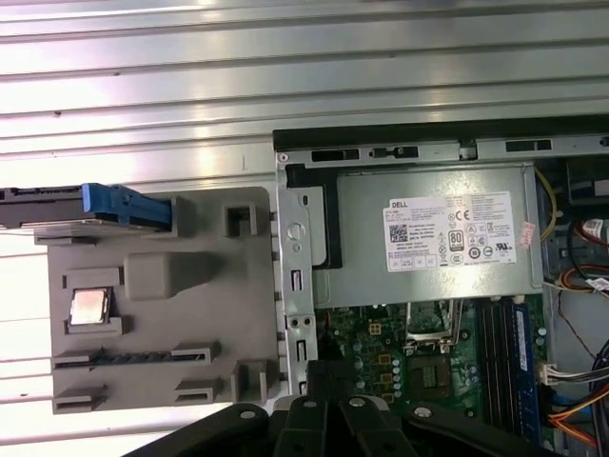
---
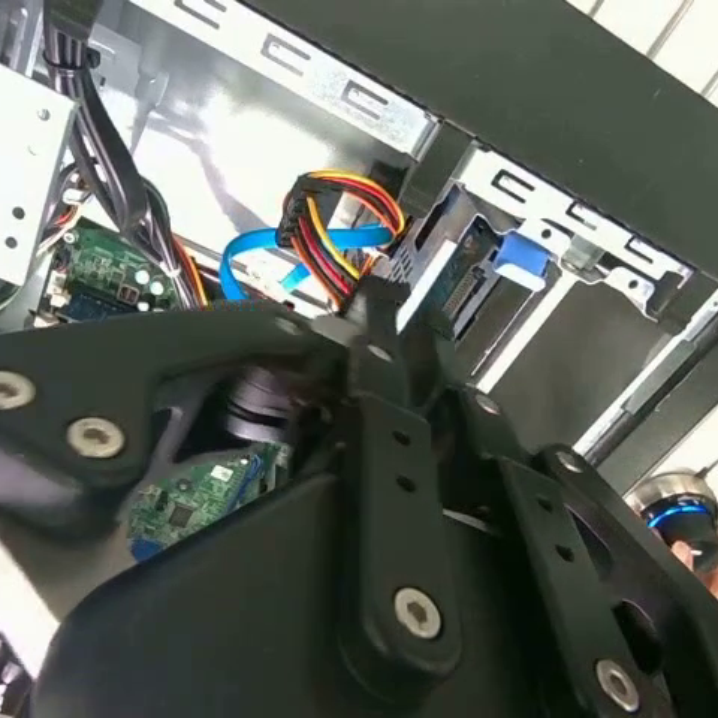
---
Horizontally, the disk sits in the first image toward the left.
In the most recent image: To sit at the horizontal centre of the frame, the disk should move left.
